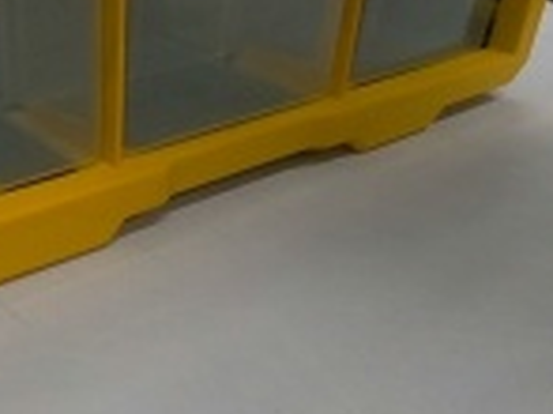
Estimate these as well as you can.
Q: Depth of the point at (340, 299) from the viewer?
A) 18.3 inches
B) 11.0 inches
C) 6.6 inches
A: B)
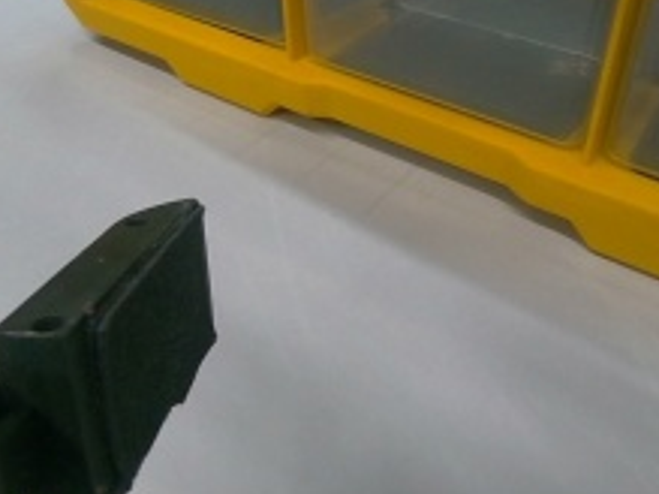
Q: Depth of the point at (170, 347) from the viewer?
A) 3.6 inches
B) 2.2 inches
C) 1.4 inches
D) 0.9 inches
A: A)
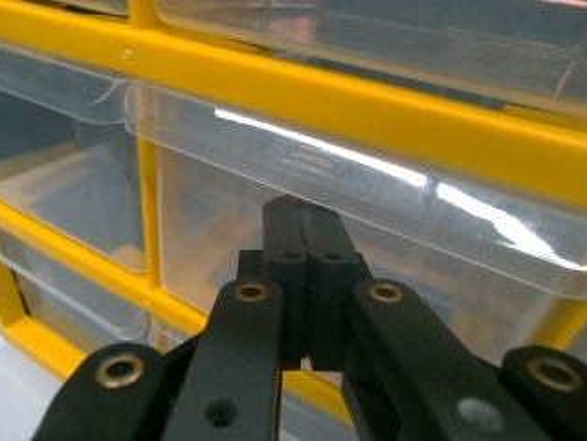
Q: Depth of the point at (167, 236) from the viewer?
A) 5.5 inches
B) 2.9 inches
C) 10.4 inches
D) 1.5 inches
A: A)
